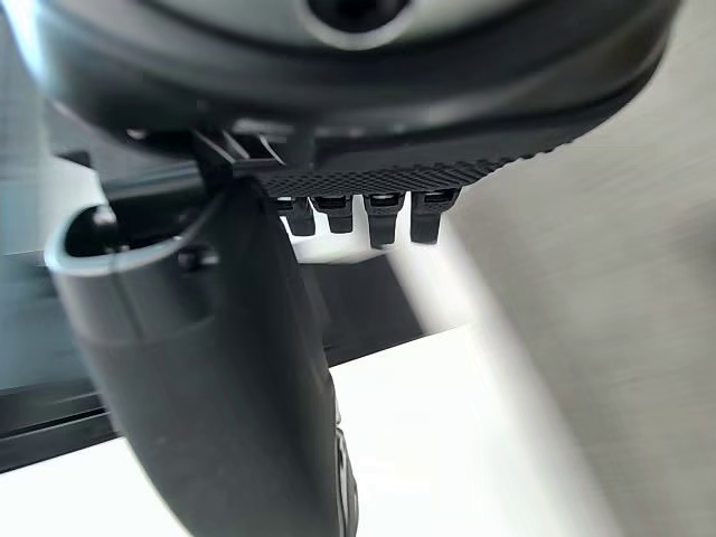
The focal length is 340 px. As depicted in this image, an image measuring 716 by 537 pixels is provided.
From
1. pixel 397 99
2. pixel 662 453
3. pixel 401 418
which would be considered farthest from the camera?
pixel 662 453

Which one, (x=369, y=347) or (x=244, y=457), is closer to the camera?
(x=244, y=457)

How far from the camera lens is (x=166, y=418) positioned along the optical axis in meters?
0.05

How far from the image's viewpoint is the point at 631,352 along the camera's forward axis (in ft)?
1.72

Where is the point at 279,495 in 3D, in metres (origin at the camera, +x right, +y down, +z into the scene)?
(-0.016, 0.041, 0.063)

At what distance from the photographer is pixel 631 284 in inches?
20.54

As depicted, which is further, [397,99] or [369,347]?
[369,347]

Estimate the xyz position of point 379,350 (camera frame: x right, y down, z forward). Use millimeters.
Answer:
(17, 79, 349)

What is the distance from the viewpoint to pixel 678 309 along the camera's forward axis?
480mm

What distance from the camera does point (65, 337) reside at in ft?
0.75

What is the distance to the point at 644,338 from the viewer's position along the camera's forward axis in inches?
20.19

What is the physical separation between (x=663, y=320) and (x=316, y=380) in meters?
0.62

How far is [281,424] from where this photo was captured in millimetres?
60

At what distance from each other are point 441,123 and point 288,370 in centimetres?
4.8

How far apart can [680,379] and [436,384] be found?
1.303 feet

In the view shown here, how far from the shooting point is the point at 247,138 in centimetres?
4.8

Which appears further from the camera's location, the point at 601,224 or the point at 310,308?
the point at 601,224

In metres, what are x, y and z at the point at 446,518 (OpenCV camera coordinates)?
(0.072, 0.211, 0.291)

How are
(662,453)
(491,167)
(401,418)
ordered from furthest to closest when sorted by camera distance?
(662,453) > (401,418) > (491,167)

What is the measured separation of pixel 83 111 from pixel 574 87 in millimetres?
65

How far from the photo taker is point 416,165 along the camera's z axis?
0.201 feet

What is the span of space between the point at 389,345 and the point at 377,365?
0.03m

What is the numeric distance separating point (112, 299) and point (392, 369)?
12.58 inches
